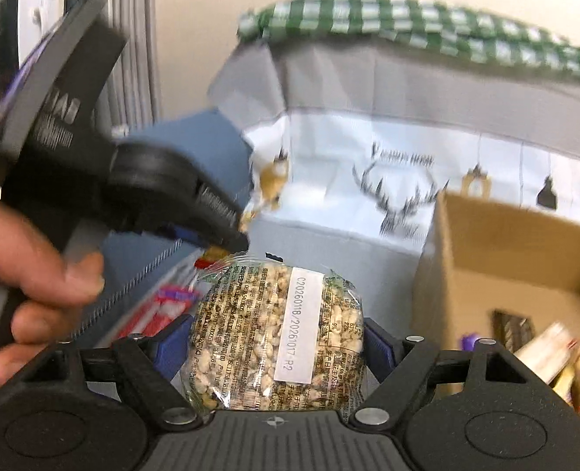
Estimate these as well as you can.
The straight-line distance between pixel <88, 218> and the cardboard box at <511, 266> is 0.455 m.
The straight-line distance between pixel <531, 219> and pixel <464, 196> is 0.100 m.
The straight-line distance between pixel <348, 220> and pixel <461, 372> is 0.488 m.
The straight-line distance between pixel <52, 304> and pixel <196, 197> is 0.074 m.
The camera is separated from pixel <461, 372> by 0.081 m.
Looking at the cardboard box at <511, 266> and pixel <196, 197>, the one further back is the cardboard box at <511, 266>.
